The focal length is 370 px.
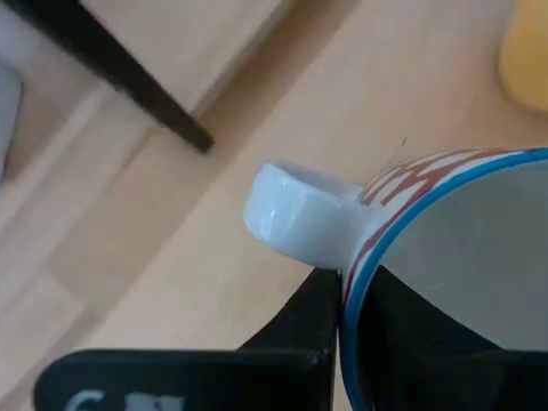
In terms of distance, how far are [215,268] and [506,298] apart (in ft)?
0.497

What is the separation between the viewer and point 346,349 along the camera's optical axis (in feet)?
0.264

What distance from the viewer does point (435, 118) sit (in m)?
0.218

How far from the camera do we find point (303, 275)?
21.5cm

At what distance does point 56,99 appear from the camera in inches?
9.47

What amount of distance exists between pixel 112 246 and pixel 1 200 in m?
0.073

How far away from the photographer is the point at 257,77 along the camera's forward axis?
0.759 ft

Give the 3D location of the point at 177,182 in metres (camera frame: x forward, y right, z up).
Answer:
(0.228, -0.057, 0.014)

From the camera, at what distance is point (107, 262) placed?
225 mm

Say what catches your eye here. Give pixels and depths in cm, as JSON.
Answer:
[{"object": "red-patterned mug", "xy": [513, 274], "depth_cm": 12.1}]

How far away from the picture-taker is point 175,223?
0.225 metres

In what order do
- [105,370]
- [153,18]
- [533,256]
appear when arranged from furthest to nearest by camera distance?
[153,18] > [533,256] > [105,370]

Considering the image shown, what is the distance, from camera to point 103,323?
221 mm

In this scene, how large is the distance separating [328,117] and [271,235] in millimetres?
137

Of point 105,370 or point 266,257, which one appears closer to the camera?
point 105,370

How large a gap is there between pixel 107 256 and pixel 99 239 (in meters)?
0.011

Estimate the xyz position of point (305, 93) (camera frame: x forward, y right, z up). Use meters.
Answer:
(0.228, 0.020, 0.069)

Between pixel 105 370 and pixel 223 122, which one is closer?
pixel 105 370
